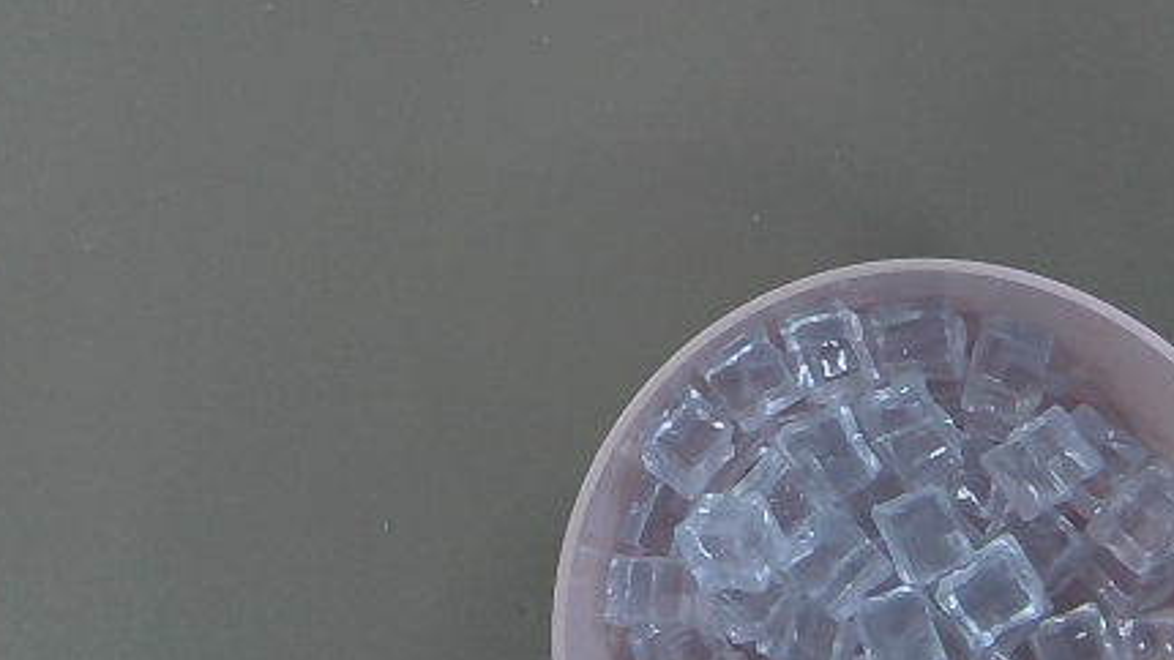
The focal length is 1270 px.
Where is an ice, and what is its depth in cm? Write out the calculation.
Pixel: (924, 530)
Edges: (906, 494), (944, 570)
Size in pixels = √((944 − 906)² + (570 − 494)²) = 85 px
Actual size ≈ 2.4 cm
Depth = focal length × actual size / size in pixels = 1270 × 2.4 / 85 = 35.9 cm
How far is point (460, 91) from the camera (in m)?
0.46
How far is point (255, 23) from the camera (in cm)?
46.7
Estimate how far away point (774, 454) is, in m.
0.36
